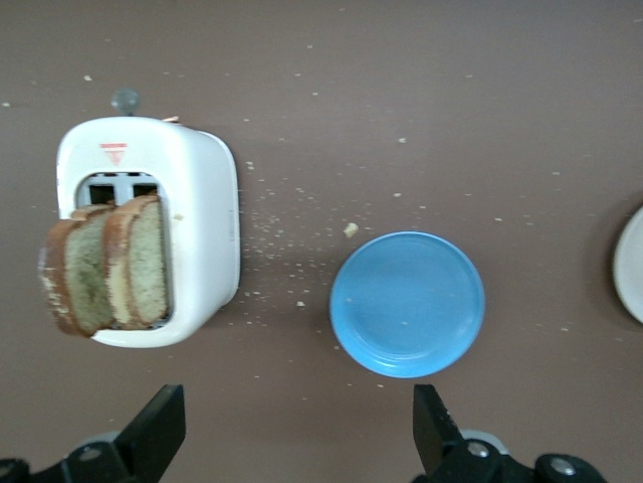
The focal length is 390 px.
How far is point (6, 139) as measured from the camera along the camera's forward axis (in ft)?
1.662

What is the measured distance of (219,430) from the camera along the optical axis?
56.7cm

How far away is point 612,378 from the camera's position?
53.9 centimetres

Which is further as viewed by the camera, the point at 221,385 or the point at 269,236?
the point at 221,385

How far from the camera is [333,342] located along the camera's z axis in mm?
541

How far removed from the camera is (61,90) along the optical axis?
1.626 feet

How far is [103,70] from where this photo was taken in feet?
1.611

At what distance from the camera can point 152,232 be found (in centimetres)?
34.1

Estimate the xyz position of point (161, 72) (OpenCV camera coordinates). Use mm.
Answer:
(-208, -219, 490)

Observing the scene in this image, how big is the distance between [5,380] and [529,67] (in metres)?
0.836

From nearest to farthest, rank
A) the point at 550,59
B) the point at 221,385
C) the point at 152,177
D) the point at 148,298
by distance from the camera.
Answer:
the point at 148,298 → the point at 152,177 → the point at 550,59 → the point at 221,385

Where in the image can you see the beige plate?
(633, 267)

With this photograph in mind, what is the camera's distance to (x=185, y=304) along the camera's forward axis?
37.1 centimetres

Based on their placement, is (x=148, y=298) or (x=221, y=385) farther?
(x=221, y=385)

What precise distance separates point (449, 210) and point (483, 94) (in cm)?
15.1

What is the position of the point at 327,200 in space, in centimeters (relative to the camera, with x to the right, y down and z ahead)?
(0.3, -5.9, 51.1)

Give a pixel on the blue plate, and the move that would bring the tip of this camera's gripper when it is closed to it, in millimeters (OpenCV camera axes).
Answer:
[407,304], offset (121, 16, 359)

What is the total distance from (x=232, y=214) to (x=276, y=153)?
9.9cm

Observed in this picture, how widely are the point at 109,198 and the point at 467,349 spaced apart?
478 mm
